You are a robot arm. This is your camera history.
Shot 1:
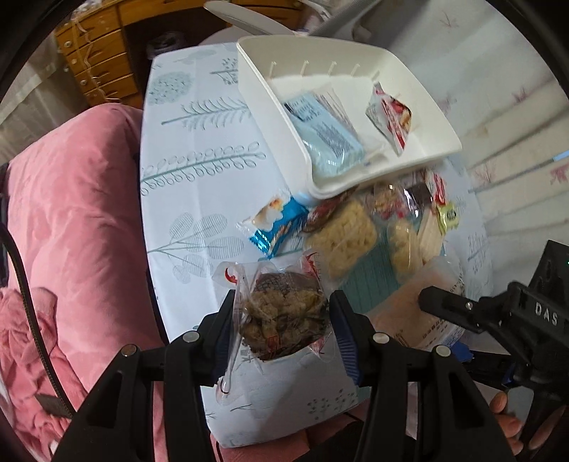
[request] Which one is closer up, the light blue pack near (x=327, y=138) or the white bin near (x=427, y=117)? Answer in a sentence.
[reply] It's the light blue pack.
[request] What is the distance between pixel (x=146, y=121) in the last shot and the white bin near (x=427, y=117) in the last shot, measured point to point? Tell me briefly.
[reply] roughly 46.4 cm
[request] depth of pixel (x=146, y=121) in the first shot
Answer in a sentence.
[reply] I'd estimate 23.0 cm.
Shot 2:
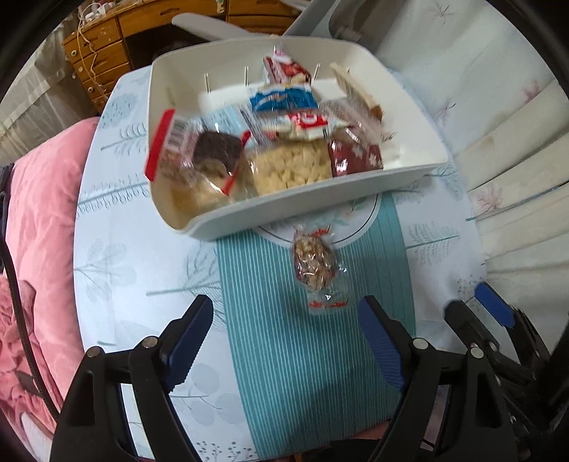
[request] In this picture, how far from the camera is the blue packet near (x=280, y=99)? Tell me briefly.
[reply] Looks like 20.7 cm.
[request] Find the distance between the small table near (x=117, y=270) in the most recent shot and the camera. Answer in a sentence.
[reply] The small table near (x=117, y=270) in the most recent shot sits about 19.2 cm away.
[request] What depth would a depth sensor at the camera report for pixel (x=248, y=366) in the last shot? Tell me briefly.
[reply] Roughly 19.5 cm.
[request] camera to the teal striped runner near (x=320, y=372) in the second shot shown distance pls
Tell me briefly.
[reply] 20.5 cm from the camera.
